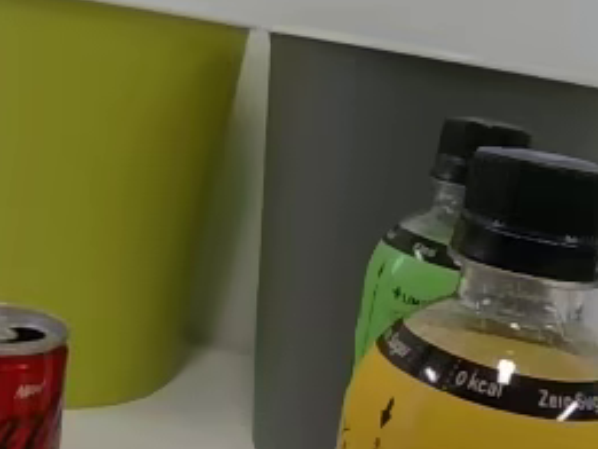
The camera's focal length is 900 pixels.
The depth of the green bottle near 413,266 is 29 cm.
